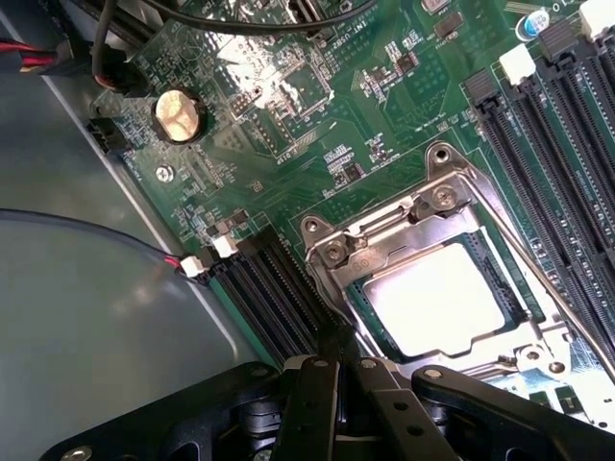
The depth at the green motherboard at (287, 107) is 143 mm.
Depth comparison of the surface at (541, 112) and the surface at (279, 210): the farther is the surface at (279, 210).
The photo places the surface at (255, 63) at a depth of 141 mm.
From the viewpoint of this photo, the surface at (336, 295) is 161 mm away.
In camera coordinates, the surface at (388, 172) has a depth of 140 mm.
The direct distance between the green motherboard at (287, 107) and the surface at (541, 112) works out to 85 mm.
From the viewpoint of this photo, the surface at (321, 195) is 151 mm away.
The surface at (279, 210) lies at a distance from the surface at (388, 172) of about 48 mm.
